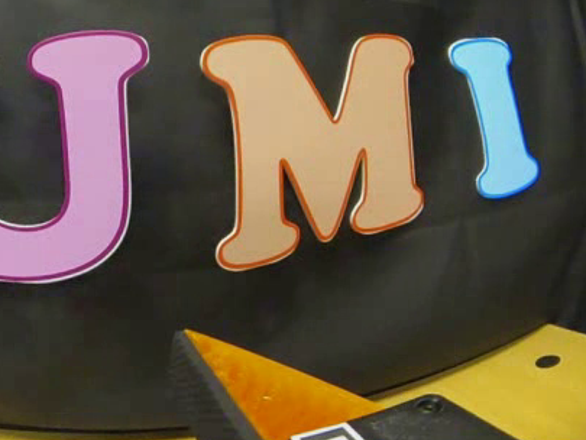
Give the depth of the surface at (128,113) relative to the camera.
A. 34.8 centimeters
B. 16.3 centimeters
C. 23.8 centimeters
D. 50.8 centimeters
Answer:
D
Looking at this photo, what's the depth of the surface at (42,300)?
A. 11.6 centimeters
B. 50.6 centimeters
C. 5.6 centimeters
D. 24.3 centimeters
Answer:
B
How much further from the lens than the surface at (164,89) is the surface at (402,330)?
A. 24.3 centimeters
B. 17.0 centimeters
C. 49.2 centimeters
D. 34.5 centimeters
Answer:
A
Please compute the straight-line distance between the surface at (327,346) and the surface at (402,330).
A. 14.5 centimeters
B. 24.2 centimeters
C. 40.1 centimeters
D. 66.7 centimeters
Answer:
A
